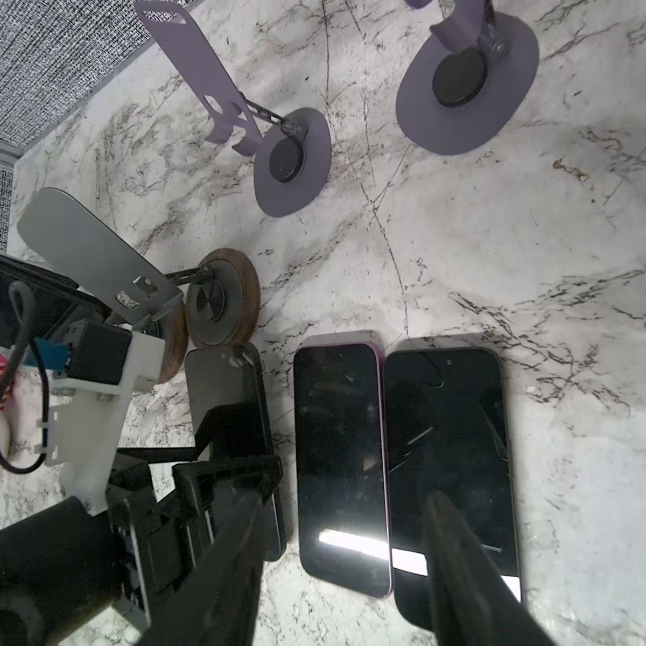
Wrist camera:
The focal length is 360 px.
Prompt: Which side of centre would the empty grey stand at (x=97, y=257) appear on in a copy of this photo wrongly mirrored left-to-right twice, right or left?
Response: left

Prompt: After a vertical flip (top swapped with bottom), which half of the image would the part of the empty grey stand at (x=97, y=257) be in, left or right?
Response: left

